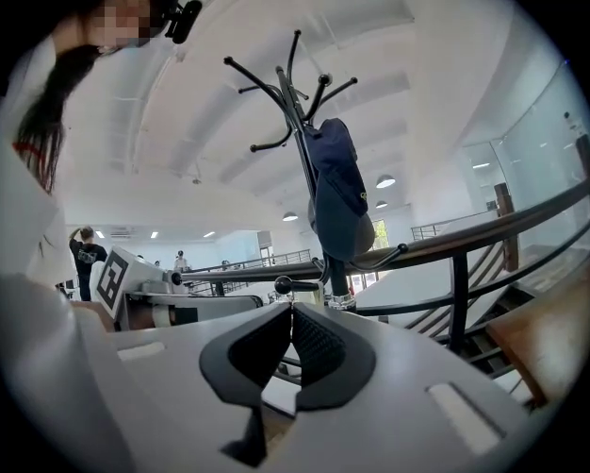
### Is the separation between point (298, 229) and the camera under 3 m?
nope

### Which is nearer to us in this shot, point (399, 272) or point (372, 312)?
point (372, 312)

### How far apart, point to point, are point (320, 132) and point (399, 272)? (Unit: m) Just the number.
2.090

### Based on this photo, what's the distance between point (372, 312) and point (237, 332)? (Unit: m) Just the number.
0.604

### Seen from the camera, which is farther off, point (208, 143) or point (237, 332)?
point (208, 143)

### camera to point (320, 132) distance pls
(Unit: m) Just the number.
0.224

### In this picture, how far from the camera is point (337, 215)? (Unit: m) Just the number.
0.200

